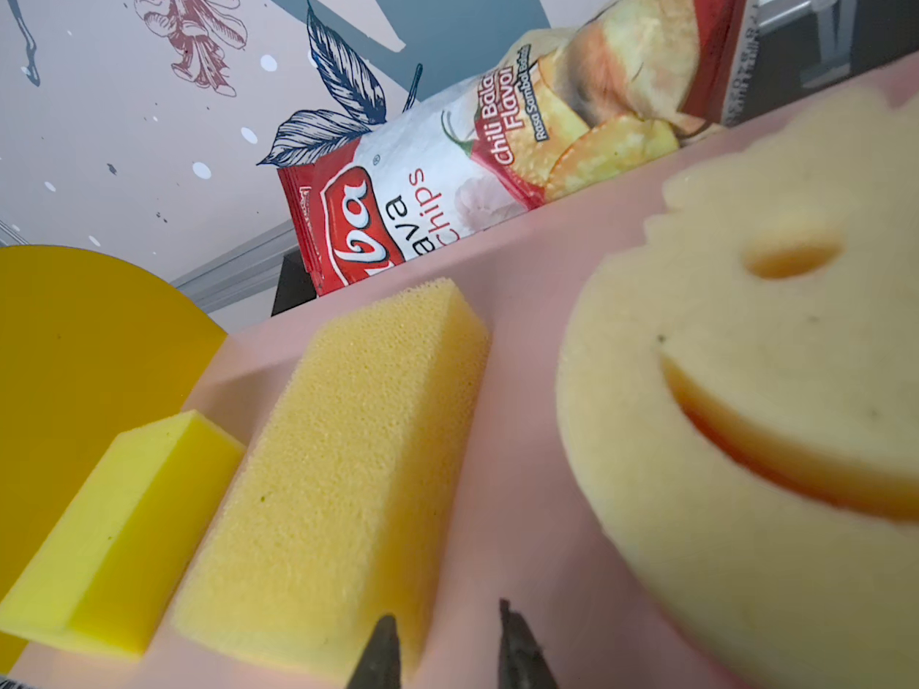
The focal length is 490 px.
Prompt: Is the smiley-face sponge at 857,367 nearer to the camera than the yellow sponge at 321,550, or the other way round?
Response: The smiley-face sponge.

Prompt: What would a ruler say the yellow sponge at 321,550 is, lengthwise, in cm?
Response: 11.1 centimetres.

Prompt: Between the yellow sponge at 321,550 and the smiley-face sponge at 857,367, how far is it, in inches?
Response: 4.4 inches.

